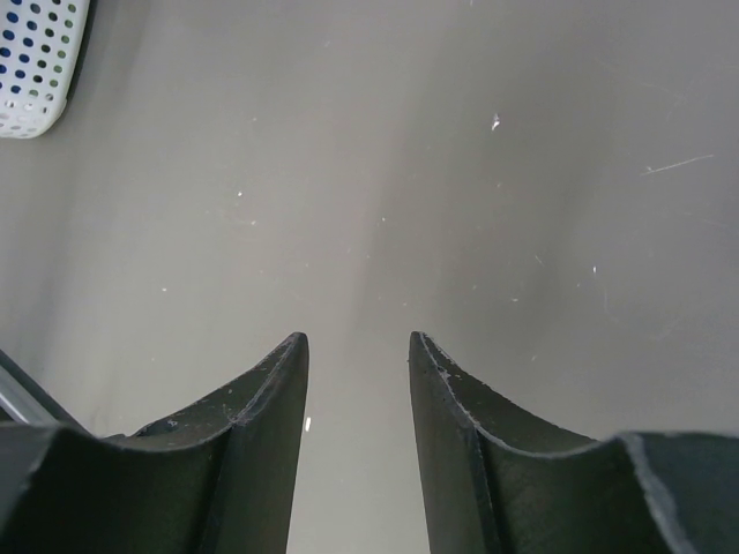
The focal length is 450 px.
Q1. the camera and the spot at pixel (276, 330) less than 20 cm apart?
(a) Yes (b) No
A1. b

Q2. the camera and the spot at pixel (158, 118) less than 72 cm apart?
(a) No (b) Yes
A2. b

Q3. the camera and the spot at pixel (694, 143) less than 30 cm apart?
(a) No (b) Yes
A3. b

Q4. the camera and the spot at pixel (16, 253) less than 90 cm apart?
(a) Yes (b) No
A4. a

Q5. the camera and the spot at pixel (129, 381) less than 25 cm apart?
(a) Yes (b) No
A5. b

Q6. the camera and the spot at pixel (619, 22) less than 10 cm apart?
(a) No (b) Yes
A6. a

